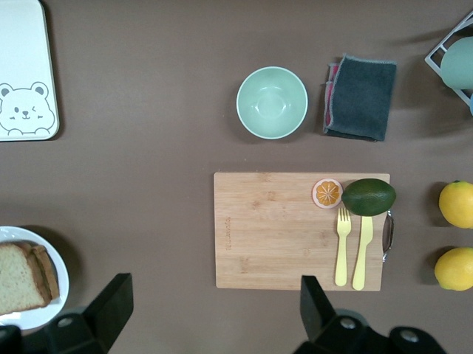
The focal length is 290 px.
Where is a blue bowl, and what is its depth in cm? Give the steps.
Location: (271, 97)
Opposite edges: (272, 66), (272, 139)
Apparent size = 139 - 66 = 73 px
Real size ≈ 12.3 cm
Depth = focal length × real size / apparent size = 290 × 12.3 / 73 = 48.9 cm
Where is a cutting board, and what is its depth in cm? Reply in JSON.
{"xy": [275, 237], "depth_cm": 56.5}
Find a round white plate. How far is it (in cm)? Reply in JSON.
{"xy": [30, 318], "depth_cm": 61.0}
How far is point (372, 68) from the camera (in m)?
0.506
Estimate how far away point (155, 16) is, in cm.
52.8
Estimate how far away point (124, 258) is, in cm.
60.5
